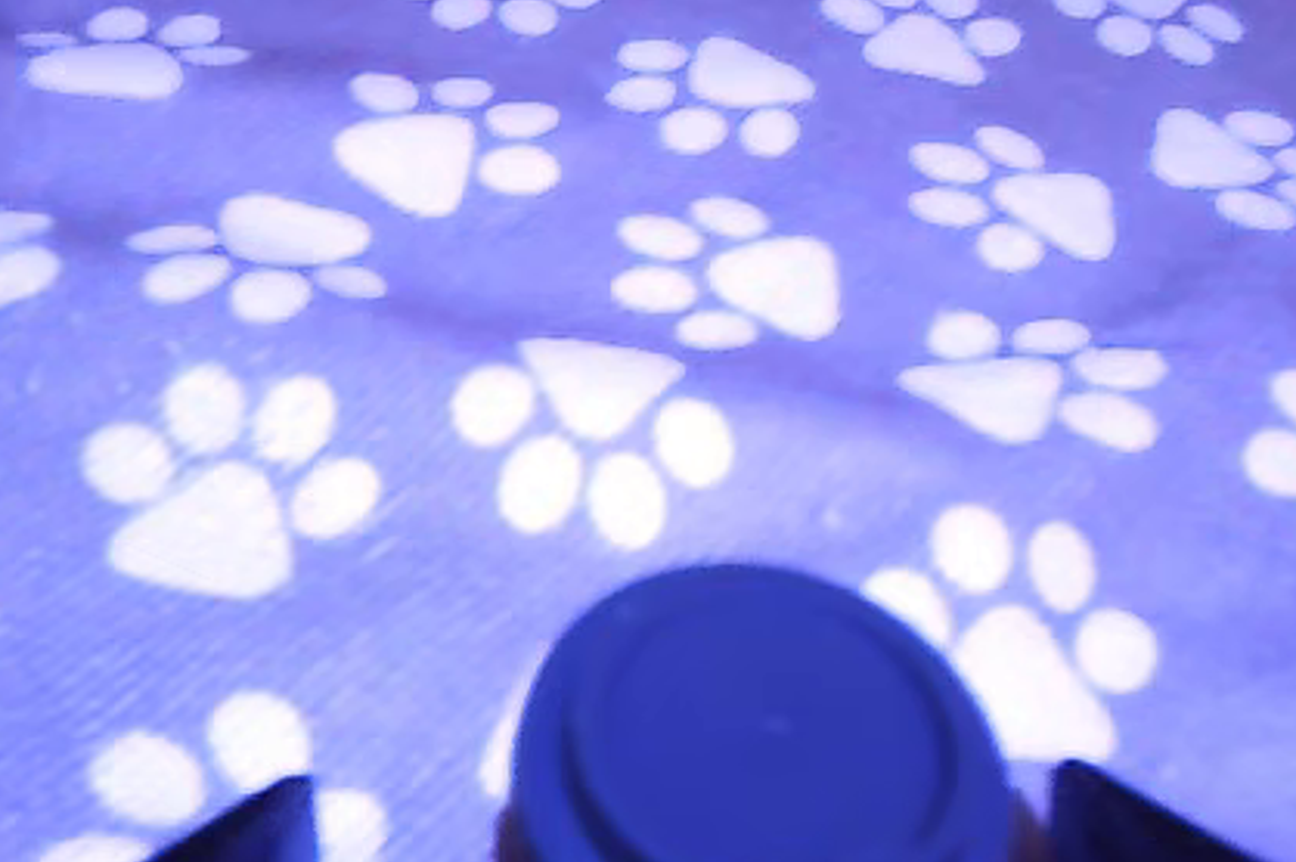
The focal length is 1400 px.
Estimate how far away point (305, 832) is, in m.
0.125
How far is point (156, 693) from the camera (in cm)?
14.1
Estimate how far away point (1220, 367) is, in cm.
18.6
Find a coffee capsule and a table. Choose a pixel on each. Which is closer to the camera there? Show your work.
Coffee capsule: pixel (754, 782), depth ≈ 9.7 cm
Table: pixel (550, 209), depth ≈ 19.6 cm
Depths: 9.7 < 19.6
Closer: coffee capsule
